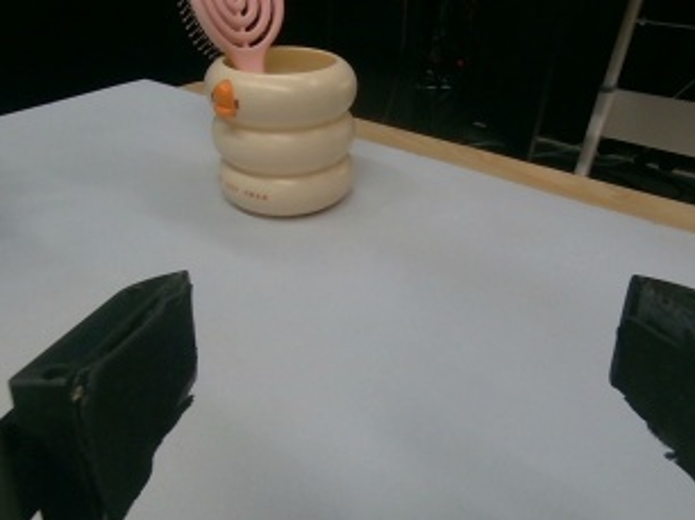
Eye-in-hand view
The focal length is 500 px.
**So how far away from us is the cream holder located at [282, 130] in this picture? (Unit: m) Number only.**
0.317

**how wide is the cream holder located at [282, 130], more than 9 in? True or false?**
False

